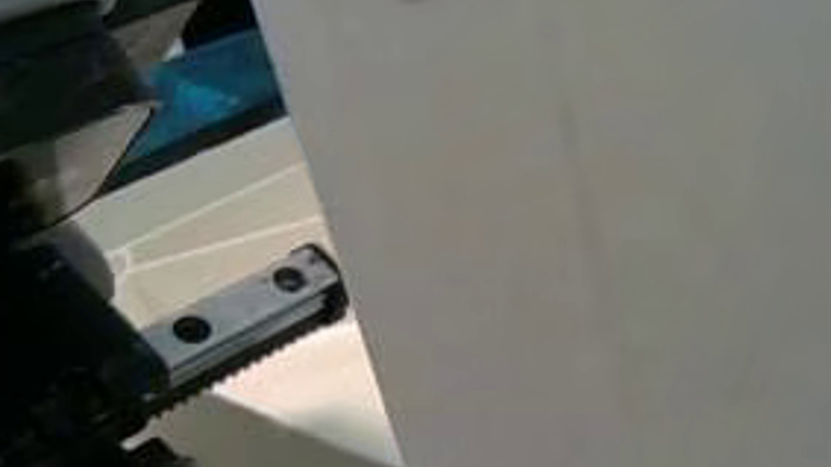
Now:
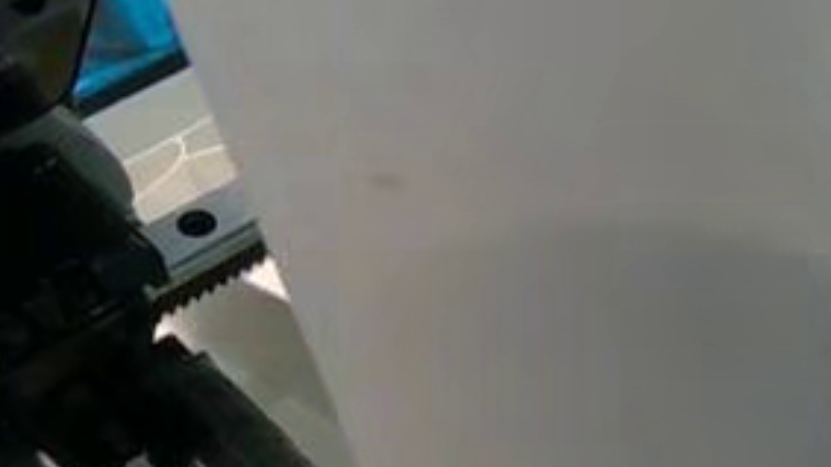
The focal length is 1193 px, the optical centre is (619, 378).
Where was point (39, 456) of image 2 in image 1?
out of view
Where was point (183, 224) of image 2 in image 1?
[178, 330]
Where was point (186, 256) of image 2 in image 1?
[181, 362]
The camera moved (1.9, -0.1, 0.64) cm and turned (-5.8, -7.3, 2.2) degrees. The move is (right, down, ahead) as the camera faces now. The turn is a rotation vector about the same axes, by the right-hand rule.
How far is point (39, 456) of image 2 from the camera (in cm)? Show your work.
In image 1: out of view, so can't triangulate
Depth by eye ≈ 13.3 cm
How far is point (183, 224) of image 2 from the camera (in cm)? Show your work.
In image 1: (178, 330)
Lens distortion: small
Without the rotation = (178, 330) rotated by (5.8, 7.3, -2.2) degrees = (337, 226)
Parallax in x = 337 - 183 = 154 px
Pixels from centre = 337 - 619 = -282 px
Depth = (focal length * move right - pixels from centre * move ahead) / parallax = (1193 * 1.9 - (-282) * 0.64) / 154 = (2266.7 - (-180.48)) / 154 = 2447.18 / 154 = 15.9 cm
